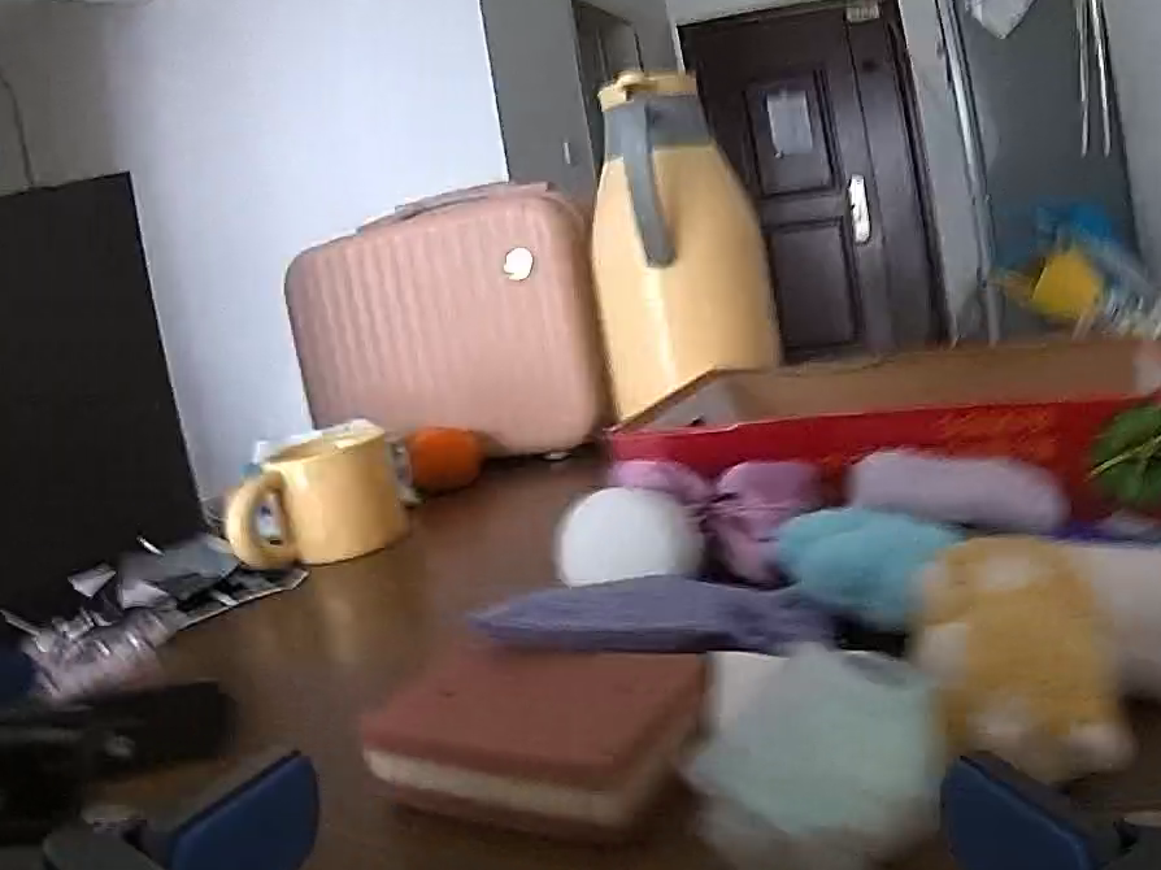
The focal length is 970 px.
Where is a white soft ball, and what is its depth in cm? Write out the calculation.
Location: (616, 533)
Edge pixels: (556, 540), (695, 528)
Size in the image = √((695 - 556)² + (540 - 528)²) = 140 px
True size ≈ 6.3 cm
Distance from the camera = focal length · true size / size in the image = 970 · 6.3 / 140 = 43.6 cm
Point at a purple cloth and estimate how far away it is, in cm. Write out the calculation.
Location: (644, 614)
Edge pixels: (475, 614), (823, 614)
Size in the image = 823 - 475 = 348 px
True size ≈ 13.4 cm
Distance from the camera = focal length · true size / size in the image = 970 · 13.4 / 348 = 37.4 cm
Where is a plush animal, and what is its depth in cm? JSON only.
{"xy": [1012, 633], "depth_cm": 25.7}
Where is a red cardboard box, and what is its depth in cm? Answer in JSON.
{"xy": [1113, 416], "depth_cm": 42.2}
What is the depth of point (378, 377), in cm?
86.3
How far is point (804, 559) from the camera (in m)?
0.381
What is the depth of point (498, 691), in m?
0.324
